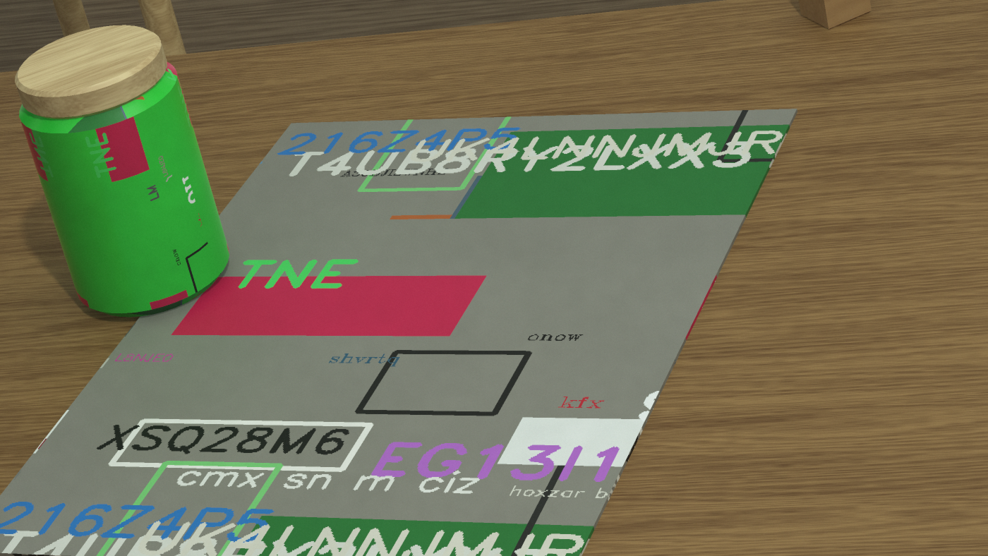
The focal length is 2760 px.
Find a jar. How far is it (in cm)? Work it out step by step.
Position in the image: (121, 171)
Edges: (77, 33), (168, 310)
Span in the image = √((168 − 77)² + (310 − 33)²) = 292 px
True span ≈ 14.4 cm
Distance = focal length × true span / span in the image = 2760 × 14.4 / 292 = 136.1 cm
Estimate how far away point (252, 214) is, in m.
1.444
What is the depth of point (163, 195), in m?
1.342
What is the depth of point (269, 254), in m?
1.403
